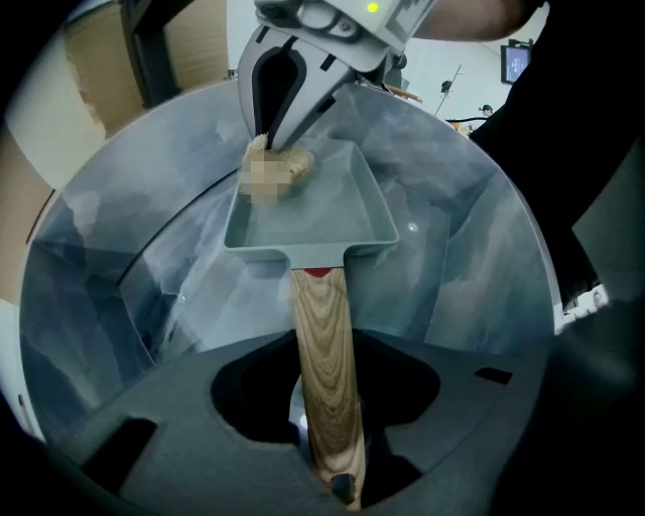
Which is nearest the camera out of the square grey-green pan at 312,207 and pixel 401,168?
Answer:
square grey-green pan at 312,207
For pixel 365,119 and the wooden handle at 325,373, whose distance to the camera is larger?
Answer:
pixel 365,119
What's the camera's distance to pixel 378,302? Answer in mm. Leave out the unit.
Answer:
142
